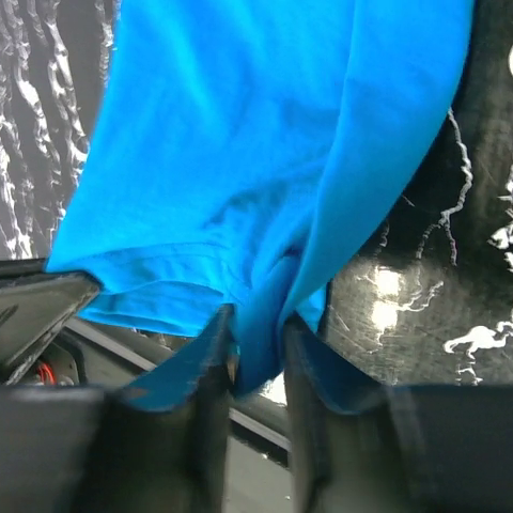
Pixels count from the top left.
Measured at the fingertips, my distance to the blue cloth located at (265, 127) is 83 mm.
